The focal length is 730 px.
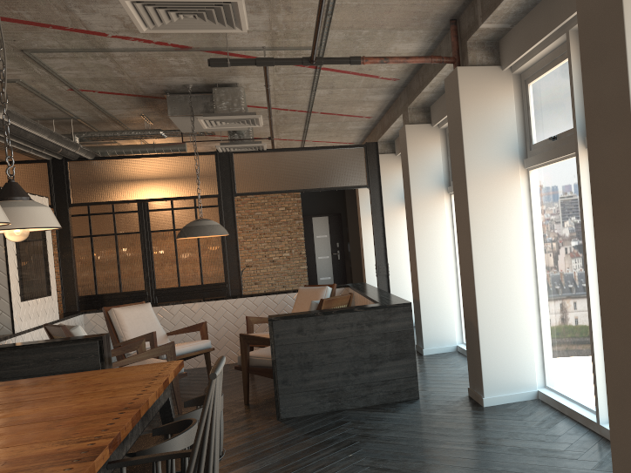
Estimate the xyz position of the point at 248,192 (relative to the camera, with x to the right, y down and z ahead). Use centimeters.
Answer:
(-84, -58, 1025)

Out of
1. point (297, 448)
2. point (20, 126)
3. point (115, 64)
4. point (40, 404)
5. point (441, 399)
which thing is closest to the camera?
point (40, 404)

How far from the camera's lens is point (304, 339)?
20.0 feet

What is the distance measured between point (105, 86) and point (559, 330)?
5.12 meters

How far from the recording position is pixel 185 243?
444 inches

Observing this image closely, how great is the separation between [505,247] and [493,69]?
4.64 ft

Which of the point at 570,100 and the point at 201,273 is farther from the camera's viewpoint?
the point at 201,273

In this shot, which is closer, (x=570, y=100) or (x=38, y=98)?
(x=570, y=100)

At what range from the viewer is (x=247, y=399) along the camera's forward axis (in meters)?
6.86

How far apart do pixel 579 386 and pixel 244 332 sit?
5.32m

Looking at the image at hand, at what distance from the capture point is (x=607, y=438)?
425cm

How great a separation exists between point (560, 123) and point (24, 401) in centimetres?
359

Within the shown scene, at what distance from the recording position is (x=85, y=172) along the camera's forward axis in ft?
33.5

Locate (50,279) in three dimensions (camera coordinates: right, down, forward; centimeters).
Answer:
(-262, 44, 834)

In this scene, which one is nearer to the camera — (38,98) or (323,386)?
(323,386)

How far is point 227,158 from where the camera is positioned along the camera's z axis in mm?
10271

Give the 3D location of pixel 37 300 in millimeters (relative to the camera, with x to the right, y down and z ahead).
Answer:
(-2578, 625, 7836)

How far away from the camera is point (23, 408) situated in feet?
11.4

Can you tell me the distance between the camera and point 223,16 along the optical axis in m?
4.36

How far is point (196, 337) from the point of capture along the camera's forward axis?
9476 millimetres

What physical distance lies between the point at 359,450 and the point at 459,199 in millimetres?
2148

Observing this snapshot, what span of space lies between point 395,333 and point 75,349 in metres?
2.40

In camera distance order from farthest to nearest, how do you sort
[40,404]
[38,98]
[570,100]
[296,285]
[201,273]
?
[296,285] → [201,273] → [38,98] → [570,100] → [40,404]
